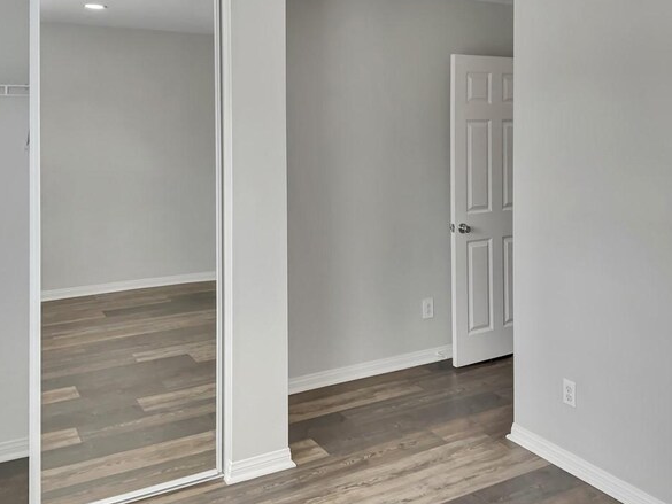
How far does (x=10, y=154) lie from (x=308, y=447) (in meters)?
1.86

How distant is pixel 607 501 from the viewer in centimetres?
261

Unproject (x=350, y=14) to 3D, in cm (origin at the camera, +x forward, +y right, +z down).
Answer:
(378, 9, -141)

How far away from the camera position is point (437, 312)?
434cm

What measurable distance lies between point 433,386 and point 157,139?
7.26 feet

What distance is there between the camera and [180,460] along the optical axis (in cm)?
278

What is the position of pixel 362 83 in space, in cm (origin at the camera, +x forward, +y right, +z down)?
(386, 16, -102)

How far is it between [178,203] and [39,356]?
0.81 meters

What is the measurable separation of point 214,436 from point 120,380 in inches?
19.4

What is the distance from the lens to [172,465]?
277 cm

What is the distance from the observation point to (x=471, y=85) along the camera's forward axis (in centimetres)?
408

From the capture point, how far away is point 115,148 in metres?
2.56

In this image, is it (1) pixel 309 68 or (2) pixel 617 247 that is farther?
(1) pixel 309 68

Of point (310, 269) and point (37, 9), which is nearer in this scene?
point (37, 9)

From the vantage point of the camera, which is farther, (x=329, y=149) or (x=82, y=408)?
(x=329, y=149)

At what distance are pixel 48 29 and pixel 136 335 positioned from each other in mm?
1255

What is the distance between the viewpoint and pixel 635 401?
256 centimetres

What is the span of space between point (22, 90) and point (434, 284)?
9.03ft

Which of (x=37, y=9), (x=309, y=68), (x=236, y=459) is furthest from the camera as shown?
(x=309, y=68)

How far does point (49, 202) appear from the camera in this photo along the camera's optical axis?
244cm

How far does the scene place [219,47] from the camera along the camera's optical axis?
2.69 m

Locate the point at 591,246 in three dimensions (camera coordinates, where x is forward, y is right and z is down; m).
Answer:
(2.72, 1.08, -0.02)

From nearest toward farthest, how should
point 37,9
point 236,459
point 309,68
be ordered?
point 37,9 < point 236,459 < point 309,68
